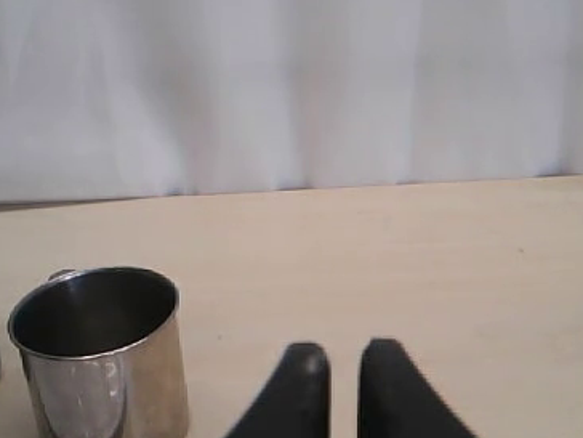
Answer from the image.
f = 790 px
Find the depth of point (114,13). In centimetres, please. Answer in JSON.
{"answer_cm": 65.2}
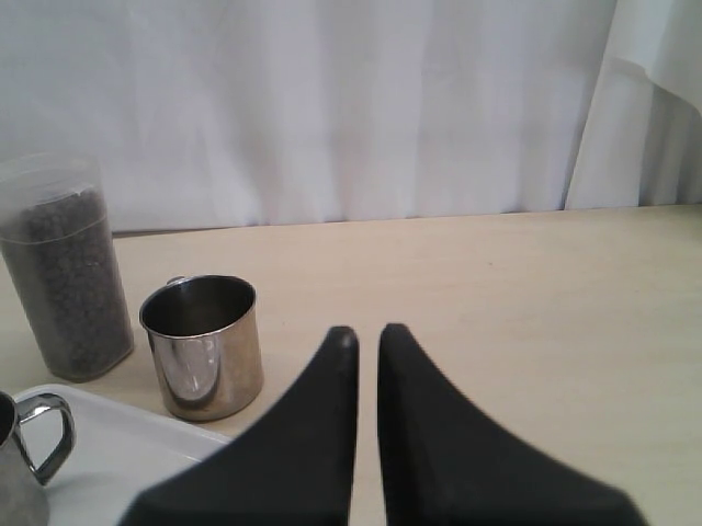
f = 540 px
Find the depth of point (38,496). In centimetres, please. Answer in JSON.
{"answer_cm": 32.9}
